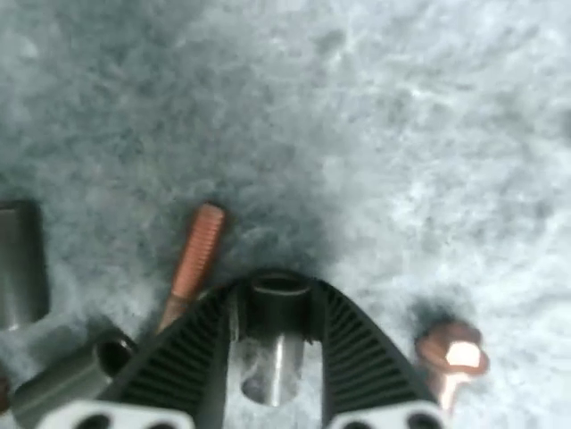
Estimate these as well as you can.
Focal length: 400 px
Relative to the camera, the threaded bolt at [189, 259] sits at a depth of 114 millimetres.
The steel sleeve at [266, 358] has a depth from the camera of 109 millimetres.
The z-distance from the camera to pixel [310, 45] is 106 millimetres.
